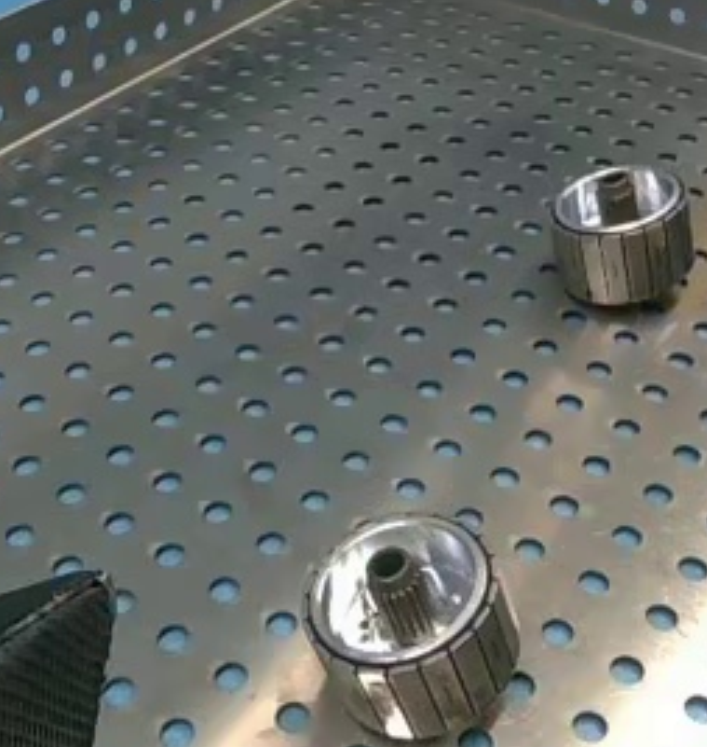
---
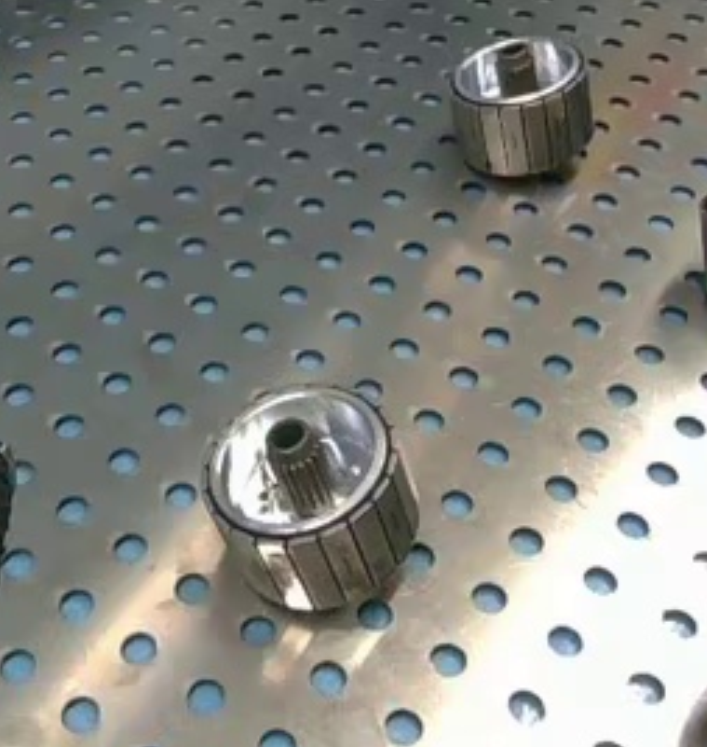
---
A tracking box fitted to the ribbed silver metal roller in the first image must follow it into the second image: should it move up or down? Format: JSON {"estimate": "up"}
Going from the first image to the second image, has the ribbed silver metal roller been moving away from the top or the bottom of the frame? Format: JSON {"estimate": "the bottom"}
